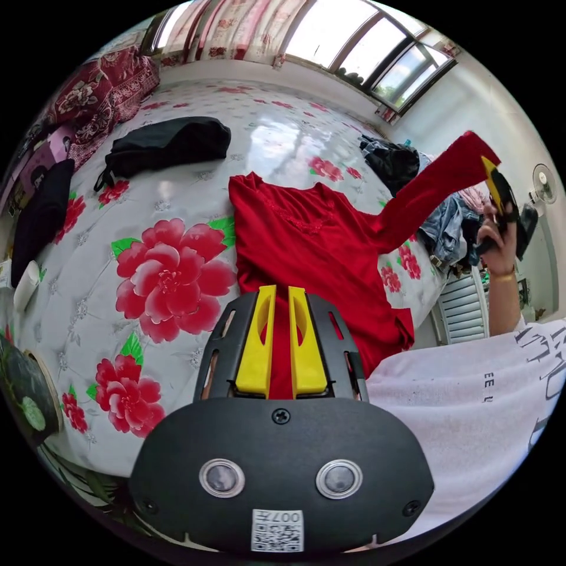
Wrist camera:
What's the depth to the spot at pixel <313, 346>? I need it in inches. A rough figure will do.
I'd estimate 3 in.
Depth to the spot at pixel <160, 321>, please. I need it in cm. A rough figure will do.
Roughly 18 cm from the viewpoint.
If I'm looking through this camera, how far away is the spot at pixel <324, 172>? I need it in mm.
Around 410 mm.
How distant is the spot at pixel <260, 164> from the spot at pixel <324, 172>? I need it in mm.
That's roughly 196 mm.
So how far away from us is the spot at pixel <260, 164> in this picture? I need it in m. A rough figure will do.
0.33 m from the camera.
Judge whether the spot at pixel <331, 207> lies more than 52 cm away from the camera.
no
